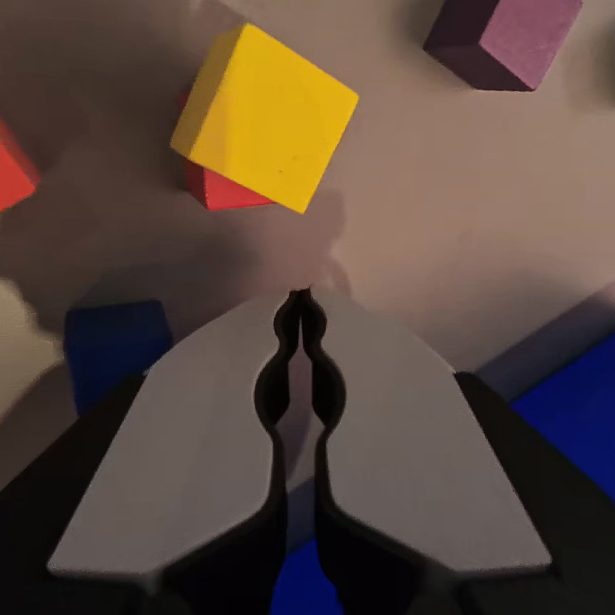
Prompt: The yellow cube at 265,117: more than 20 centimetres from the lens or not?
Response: no

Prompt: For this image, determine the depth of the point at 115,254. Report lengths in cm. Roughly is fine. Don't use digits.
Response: fourteen centimetres

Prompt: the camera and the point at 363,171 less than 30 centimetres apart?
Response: yes

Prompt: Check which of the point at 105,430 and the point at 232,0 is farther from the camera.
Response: the point at 232,0

